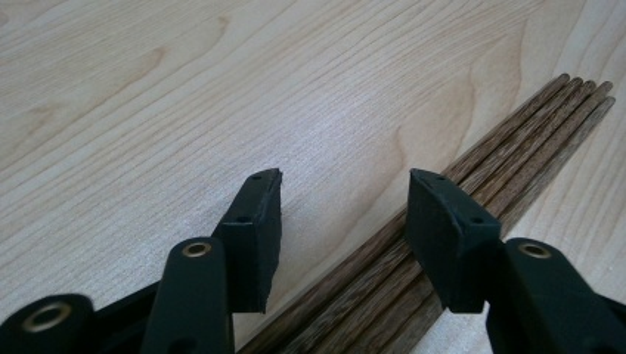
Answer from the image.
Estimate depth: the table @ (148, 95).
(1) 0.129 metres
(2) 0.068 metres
(1) 0.129 metres

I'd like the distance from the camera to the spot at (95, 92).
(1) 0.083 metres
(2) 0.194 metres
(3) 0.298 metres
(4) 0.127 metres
(4) 0.127 metres

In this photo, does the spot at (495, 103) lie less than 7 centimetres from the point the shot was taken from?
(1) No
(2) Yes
(1) No

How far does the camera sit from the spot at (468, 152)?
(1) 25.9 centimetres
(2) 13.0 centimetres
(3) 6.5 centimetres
(2) 13.0 centimetres

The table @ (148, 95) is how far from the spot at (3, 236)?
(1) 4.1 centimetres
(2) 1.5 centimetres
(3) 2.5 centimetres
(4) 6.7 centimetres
(4) 6.7 centimetres

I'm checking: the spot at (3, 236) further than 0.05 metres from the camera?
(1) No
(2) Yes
(2) Yes

